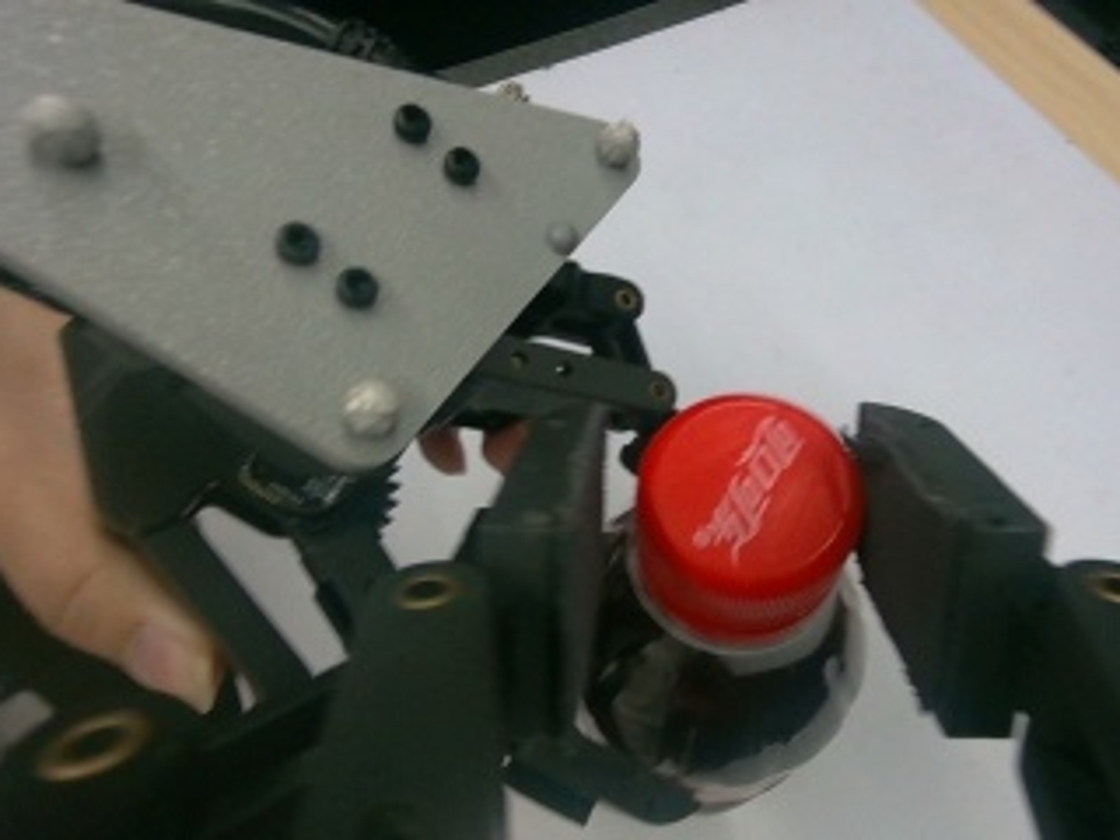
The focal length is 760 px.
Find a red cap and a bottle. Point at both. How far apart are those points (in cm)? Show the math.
Red cap: pixel (750, 512), depth ≈ 10.1 cm
Bottle: pixel (729, 652), depth ≈ 11.5 cm
Difference across the image ≈ 2.3 cm
Depth difference = 11.5 - 10.1 = 1.4 cm
Distance = √(difference across the image² + depth difference²) = √(2.3² + 1.4²) = 2.7 cm
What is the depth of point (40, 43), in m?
0.06
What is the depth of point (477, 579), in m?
0.08
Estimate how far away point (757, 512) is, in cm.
10.2
